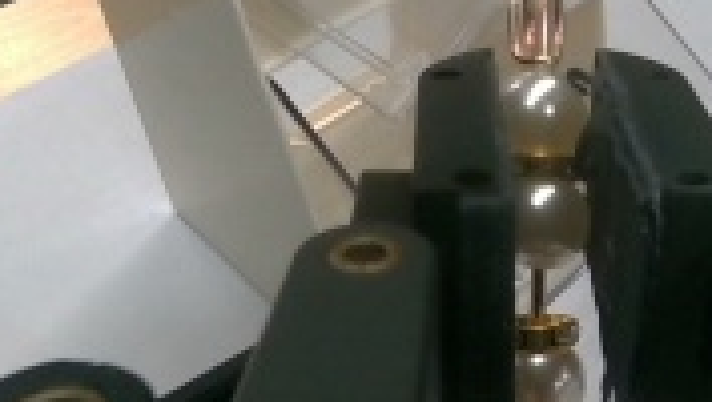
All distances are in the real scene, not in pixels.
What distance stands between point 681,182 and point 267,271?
0.248 m

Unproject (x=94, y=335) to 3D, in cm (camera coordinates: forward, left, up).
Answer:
(33.3, 9.3, -4.9)

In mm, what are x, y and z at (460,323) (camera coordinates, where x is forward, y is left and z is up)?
(87, -11, -12)

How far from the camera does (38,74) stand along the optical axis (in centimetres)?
47.2

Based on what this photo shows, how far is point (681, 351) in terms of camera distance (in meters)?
0.086

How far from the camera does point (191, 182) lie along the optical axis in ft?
1.096

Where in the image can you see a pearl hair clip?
(541,251)

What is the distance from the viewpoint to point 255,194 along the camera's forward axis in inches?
11.22

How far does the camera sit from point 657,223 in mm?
81

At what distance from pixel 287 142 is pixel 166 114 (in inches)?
3.25

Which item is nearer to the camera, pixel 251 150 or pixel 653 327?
pixel 653 327

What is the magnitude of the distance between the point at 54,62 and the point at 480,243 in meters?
0.433

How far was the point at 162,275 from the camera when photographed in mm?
350

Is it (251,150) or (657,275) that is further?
(251,150)

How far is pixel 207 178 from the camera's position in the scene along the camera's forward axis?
31.5 cm

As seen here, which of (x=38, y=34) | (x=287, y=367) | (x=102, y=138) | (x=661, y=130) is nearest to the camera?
(x=287, y=367)

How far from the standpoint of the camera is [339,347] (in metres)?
0.068

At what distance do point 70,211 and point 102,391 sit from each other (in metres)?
0.324
